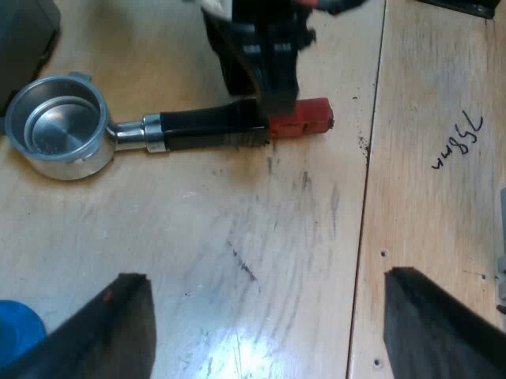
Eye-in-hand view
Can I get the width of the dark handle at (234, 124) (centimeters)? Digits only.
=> 2.5
